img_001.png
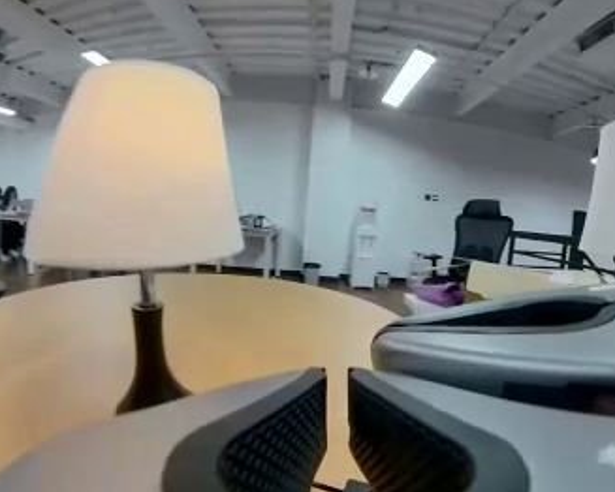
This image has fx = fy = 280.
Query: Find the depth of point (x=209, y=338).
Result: 0.53 metres.
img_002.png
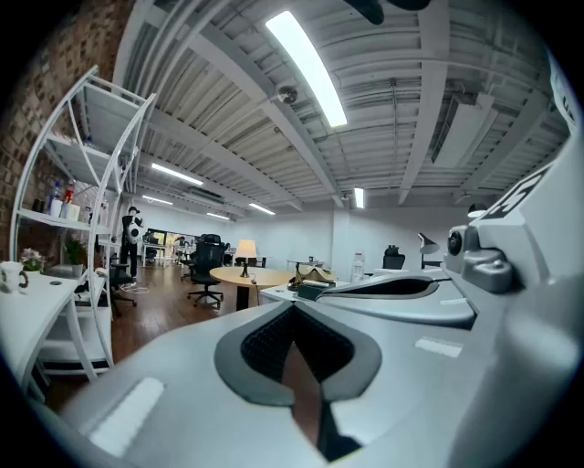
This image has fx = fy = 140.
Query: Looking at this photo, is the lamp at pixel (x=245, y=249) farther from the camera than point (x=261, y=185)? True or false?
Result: False.
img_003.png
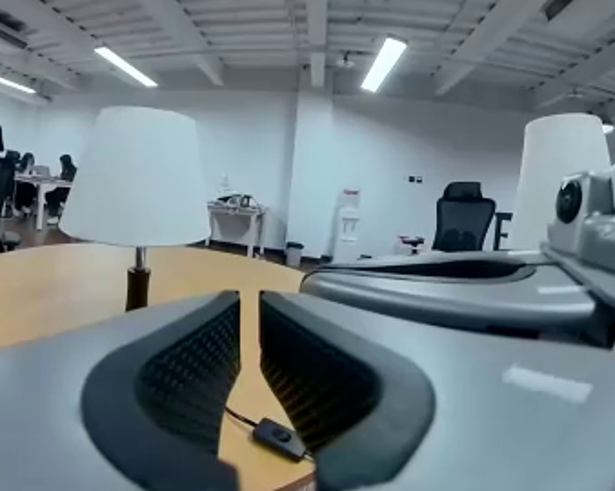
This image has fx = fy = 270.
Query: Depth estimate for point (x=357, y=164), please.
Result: 4.09 metres.
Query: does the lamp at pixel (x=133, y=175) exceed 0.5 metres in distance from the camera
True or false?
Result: False.
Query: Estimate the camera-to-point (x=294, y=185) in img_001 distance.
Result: 4.17 metres.
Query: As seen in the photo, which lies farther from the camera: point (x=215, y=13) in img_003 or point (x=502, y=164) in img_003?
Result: Point (x=502, y=164) in img_003.
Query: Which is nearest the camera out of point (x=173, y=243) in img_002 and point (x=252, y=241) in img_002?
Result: Point (x=252, y=241) in img_002.
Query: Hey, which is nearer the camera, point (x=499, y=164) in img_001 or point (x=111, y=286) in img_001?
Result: Point (x=111, y=286) in img_001.
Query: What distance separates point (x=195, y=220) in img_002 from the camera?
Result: 5.38 metres.
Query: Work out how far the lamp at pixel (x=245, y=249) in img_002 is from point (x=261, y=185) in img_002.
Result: 2.76 metres.
